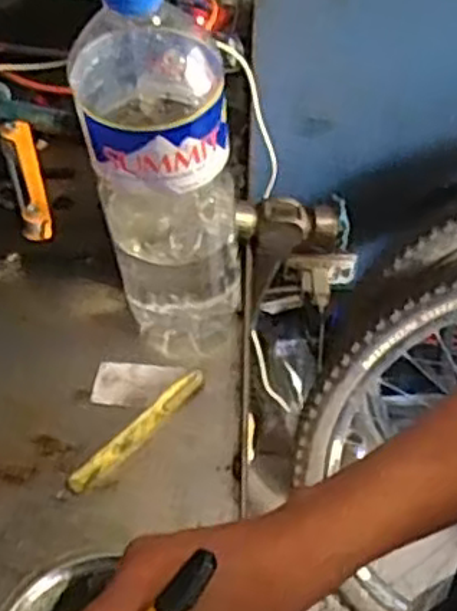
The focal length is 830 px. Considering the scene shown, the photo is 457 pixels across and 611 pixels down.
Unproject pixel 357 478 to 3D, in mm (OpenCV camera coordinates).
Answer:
(68, 90, 437)

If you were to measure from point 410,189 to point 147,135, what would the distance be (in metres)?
0.80

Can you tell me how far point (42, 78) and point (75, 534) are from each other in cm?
38.9

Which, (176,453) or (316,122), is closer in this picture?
(176,453)

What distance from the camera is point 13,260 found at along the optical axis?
2.327 ft

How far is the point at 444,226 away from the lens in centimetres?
105.8

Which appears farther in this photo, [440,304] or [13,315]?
[440,304]

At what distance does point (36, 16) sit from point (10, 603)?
543 mm

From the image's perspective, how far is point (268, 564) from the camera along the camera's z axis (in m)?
0.41

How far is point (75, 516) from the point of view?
0.60 meters

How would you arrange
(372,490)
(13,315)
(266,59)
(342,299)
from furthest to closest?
(342,299)
(266,59)
(13,315)
(372,490)

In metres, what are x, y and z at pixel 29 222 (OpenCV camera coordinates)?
(-0.148, -0.063, 0.643)

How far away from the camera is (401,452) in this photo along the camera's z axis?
42.7 centimetres

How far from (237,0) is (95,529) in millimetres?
575

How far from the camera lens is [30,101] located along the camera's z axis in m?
0.74

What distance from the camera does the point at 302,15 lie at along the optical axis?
37.89 inches

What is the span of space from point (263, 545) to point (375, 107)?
2.516ft

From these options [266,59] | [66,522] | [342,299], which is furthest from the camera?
[342,299]

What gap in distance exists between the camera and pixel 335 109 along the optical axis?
1.06 m

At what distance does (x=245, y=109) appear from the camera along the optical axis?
2.622 ft

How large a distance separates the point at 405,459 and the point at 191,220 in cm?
29.7

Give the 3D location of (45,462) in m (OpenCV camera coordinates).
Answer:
(-0.131, 0.113, 0.624)

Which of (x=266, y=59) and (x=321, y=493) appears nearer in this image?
(x=321, y=493)
